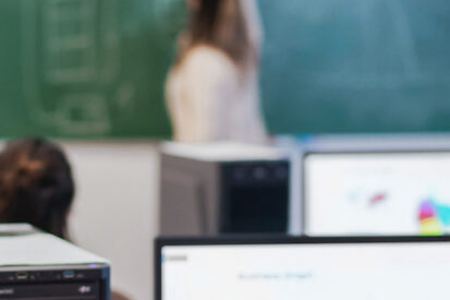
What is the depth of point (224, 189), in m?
2.891
